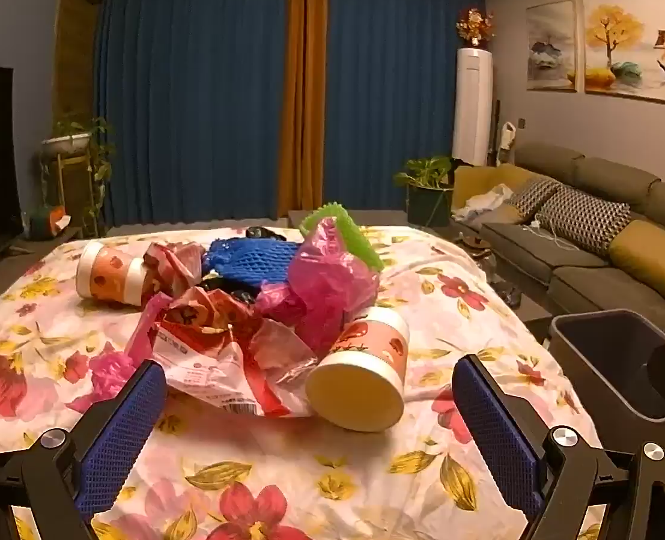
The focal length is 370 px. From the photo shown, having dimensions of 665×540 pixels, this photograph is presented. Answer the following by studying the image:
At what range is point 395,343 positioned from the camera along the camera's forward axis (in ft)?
0.907

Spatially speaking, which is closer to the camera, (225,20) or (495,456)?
(495,456)

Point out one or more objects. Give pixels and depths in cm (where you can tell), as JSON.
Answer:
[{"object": "paper cup", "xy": [362, 379], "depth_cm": 24.4}, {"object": "flowered cloth", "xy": [254, 512], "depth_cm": 20.0}, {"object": "crumpled red-and-white wrapper", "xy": [224, 361], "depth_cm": 27.1}, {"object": "pink plastic bag", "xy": [326, 283], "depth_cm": 31.5}, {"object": "green spiky roll", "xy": [344, 229]}]

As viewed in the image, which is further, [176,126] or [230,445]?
[176,126]

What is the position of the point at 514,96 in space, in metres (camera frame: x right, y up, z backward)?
(1.723, 1.599, -2.837)

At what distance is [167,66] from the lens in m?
2.502

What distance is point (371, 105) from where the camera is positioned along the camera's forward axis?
3.026m

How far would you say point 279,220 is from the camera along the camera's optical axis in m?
3.197

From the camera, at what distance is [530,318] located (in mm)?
1023

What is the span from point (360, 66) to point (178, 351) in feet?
10.559

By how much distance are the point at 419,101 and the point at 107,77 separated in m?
2.819

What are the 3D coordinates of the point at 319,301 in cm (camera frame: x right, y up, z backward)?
(-1.1, -2.7, -32.3)

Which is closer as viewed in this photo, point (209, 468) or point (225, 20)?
point (209, 468)

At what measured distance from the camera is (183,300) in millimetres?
293

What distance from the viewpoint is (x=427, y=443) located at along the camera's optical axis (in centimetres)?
25.4

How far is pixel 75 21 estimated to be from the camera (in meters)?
1.787

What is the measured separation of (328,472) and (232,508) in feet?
0.240

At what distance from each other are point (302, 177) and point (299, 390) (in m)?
3.012
